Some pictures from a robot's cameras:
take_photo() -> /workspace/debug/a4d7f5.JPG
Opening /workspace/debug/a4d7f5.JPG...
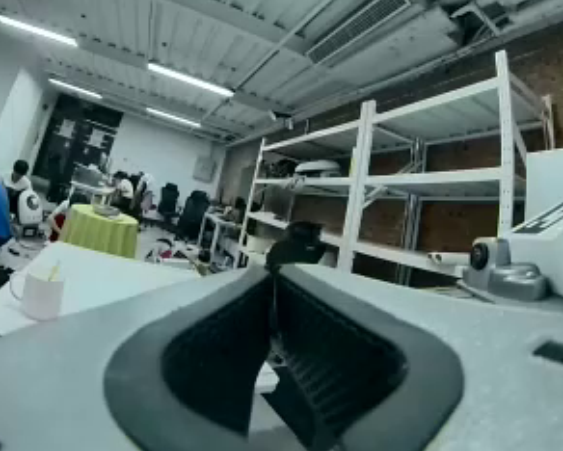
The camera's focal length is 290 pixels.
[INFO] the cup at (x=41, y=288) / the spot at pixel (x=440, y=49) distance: 8.9 ft
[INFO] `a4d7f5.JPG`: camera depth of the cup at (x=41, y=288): 1.7 ft
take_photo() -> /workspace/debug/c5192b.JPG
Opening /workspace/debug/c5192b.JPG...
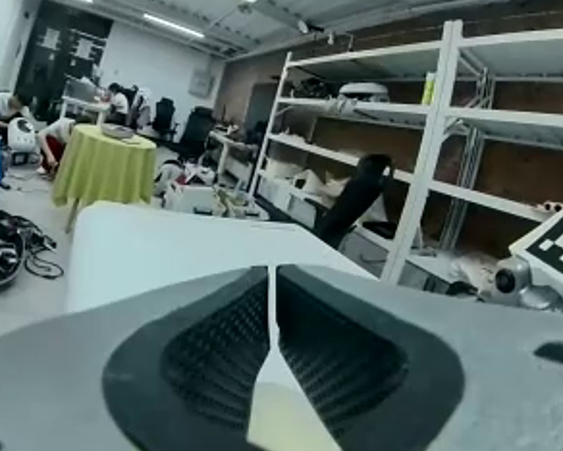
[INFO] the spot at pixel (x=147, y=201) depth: 7.0 ft
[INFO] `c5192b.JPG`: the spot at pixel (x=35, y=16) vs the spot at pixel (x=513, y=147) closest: the spot at pixel (x=513, y=147)
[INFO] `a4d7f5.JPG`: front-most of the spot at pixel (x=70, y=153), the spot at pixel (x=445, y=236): the spot at pixel (x=445, y=236)
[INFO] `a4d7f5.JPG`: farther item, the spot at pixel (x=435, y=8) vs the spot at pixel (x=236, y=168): the spot at pixel (x=236, y=168)
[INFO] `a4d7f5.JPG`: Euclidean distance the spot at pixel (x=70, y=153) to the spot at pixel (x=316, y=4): 17.1 ft
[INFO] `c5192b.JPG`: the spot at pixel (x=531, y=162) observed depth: 5.3 ft
